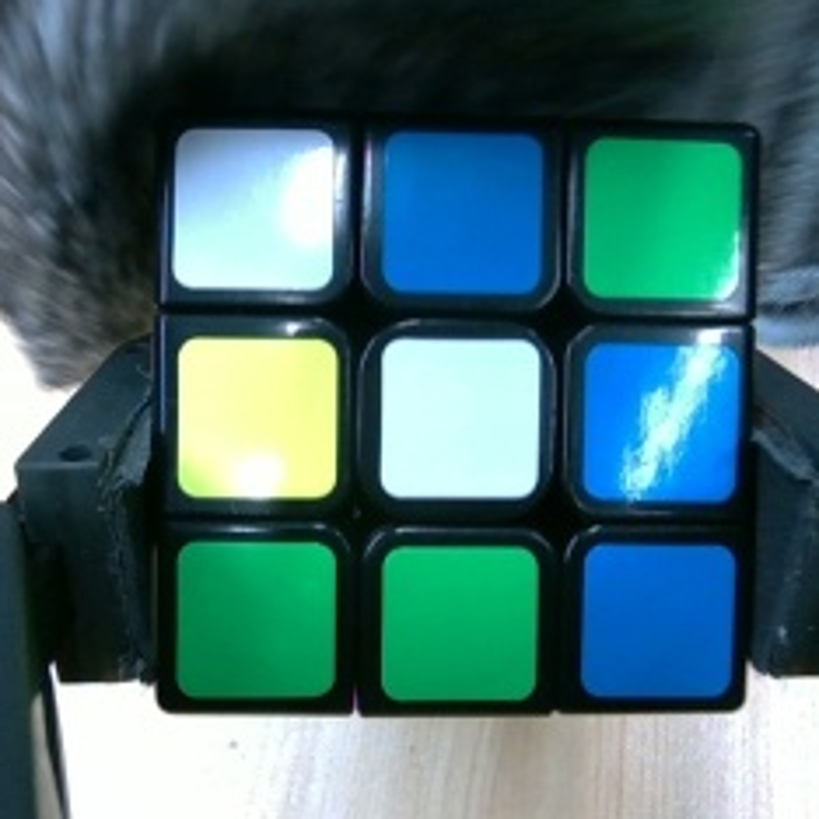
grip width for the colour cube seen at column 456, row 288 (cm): 6.3
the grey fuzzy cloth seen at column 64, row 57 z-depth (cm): 8.6
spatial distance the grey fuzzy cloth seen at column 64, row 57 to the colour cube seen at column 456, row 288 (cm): 5.2
